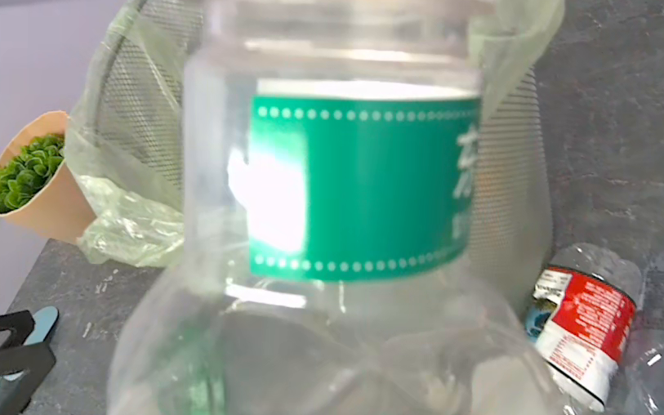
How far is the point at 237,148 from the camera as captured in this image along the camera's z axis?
0.217 ft

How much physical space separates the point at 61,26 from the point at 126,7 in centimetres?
51.1

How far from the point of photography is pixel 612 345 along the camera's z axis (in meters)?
0.364

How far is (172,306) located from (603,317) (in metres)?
0.355

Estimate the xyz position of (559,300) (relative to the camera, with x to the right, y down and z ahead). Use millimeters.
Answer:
(156, 59, 387)

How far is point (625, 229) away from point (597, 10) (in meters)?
0.225

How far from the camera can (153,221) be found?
233 millimetres

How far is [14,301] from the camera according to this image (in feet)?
2.430

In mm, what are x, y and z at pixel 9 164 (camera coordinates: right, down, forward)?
(-390, -50, 654)

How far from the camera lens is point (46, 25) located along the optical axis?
76.1cm

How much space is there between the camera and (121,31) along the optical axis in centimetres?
35.0

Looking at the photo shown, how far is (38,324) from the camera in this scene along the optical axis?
2.242 ft

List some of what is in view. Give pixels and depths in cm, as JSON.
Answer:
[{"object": "red-labelled bottle", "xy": [581, 323], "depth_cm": 37.1}]

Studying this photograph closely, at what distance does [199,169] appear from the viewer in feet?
0.232
